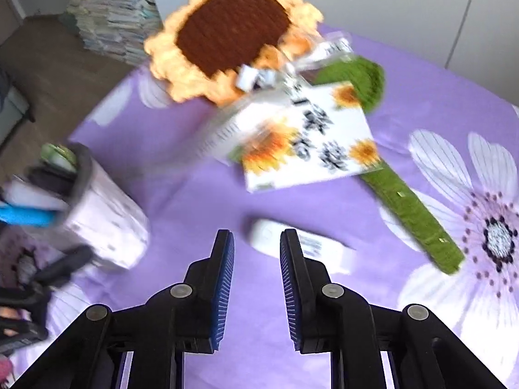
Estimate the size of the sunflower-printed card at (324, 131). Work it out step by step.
Actual size ~ 10.4 cm
Edge pixels: (247, 146), (368, 124)
Size in pixels = sqrt((368 - 247)**2 + (146 - 124)**2) = 123 px
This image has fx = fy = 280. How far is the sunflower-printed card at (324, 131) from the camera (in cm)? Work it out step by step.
Depth = focal length * actual size / size in pixels = 280 * 10.4 / 123 = 23.7 cm
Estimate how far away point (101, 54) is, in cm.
133.3
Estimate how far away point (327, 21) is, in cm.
56.4
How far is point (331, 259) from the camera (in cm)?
19.1
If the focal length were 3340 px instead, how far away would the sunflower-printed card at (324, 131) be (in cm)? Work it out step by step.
Depth = focal length * actual size / size in pixels = 3340 * 10.4 / 123 = 282.4 cm
